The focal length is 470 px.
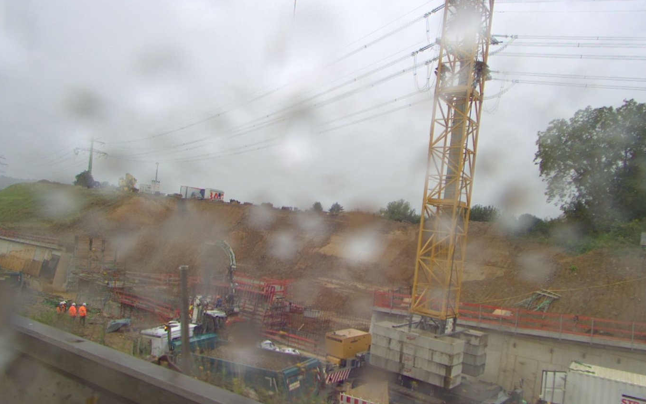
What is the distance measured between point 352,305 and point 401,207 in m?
33.0

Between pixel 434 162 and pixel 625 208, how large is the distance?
114 ft

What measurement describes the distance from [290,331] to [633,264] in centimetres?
2763

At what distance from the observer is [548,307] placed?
32906 mm

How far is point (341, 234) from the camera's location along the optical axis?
228 ft

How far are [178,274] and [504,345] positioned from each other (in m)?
31.4

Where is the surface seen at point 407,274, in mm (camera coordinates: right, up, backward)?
(10918, -9040, -60755)

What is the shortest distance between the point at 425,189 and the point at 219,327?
47.4ft

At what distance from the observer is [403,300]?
37.1 meters

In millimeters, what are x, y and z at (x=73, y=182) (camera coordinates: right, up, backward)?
(-1335, 99, -2501)

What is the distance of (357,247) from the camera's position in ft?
215

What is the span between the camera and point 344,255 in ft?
213

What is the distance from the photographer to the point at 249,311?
131ft

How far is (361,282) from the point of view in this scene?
58616mm

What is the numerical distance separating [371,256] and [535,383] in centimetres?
3500

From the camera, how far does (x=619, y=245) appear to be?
3793 cm

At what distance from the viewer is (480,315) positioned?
30.9 meters

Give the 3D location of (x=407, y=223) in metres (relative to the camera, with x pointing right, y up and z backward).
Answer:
(12.03, -3.06, -67.51)

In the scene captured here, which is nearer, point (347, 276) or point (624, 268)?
point (624, 268)

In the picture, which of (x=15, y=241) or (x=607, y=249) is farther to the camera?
(x=15, y=241)

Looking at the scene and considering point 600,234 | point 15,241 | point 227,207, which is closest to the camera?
point 227,207

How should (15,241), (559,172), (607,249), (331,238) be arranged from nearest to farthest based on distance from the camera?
1. (607,249)
2. (559,172)
3. (331,238)
4. (15,241)

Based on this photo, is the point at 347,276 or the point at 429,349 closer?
the point at 429,349
